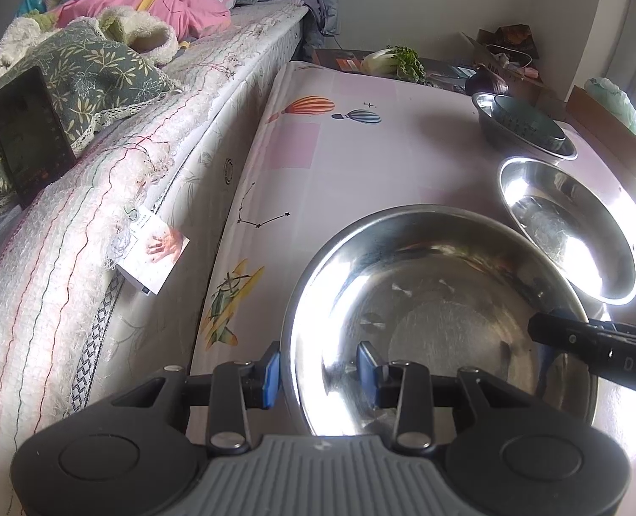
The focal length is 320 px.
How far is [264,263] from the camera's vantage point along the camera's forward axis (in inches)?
9.15

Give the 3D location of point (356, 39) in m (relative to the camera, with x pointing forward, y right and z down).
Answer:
(1.512, 0.217, -1.281)

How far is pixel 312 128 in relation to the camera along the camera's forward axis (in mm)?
355

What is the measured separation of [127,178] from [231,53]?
36.8cm

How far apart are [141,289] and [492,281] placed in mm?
265

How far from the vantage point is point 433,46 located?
1482mm

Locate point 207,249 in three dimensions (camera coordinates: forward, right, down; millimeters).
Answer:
(418, -152, -13)

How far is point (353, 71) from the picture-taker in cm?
63.8

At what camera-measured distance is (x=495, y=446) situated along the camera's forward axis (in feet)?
0.167

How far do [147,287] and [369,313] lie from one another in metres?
0.168

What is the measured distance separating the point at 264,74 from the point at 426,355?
758 mm

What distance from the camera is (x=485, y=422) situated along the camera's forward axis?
2.34 inches

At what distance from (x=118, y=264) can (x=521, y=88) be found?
181.4 centimetres

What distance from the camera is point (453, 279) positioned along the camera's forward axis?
7.64 inches

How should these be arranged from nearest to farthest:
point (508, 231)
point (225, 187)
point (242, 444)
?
point (242, 444), point (508, 231), point (225, 187)

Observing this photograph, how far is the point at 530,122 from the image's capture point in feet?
1.164

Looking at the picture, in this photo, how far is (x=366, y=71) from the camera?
57.2 cm

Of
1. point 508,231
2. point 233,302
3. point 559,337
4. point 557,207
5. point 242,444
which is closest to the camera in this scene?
point 242,444

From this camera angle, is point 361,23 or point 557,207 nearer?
point 557,207

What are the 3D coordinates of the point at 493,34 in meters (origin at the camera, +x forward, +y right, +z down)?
(1.282, 1.010, -1.325)

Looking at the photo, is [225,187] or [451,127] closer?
[451,127]

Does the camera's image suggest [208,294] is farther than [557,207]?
No

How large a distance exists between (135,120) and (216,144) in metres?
0.184
